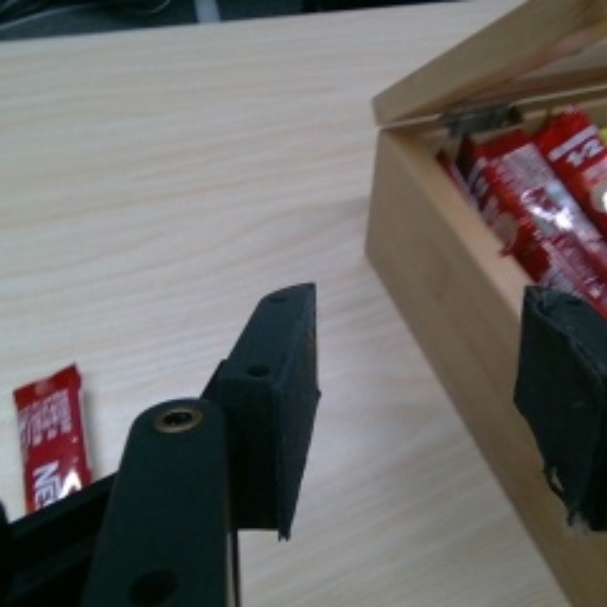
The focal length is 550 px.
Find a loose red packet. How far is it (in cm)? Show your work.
Position in the image: (51, 428)
Opposite edges: (21, 442), (84, 435)
Size in pixels = √((84 - 21)² + (442 - 435)²) = 63 px
Real size ≈ 2.4 cm
Distance from the camera = focal length · real size / size in pixels = 550 · 2.4 / 63 = 21.0 cm
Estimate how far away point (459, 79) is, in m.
0.176
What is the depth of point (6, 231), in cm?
27.3
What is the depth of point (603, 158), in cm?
21.6
